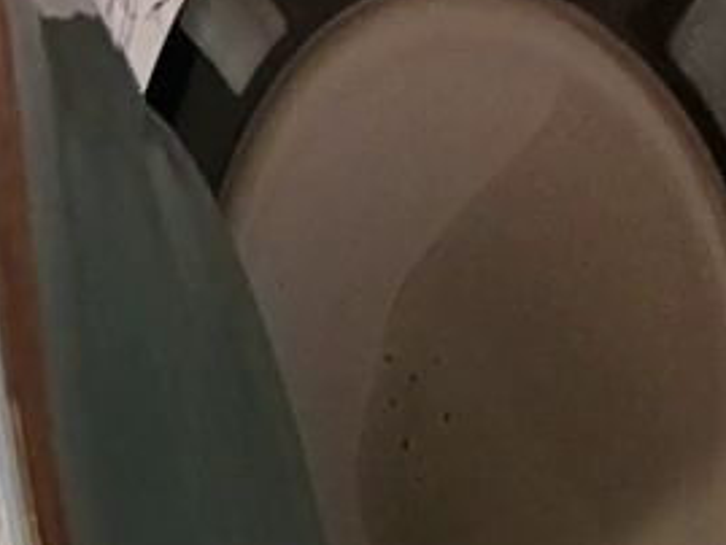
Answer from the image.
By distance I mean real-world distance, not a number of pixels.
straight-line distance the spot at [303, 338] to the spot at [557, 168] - 8 cm
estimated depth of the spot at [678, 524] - 13 cm
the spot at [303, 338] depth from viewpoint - 20 cm
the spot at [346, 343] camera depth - 19 cm
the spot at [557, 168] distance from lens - 15 cm
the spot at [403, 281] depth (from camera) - 18 cm
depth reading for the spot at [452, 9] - 17 cm
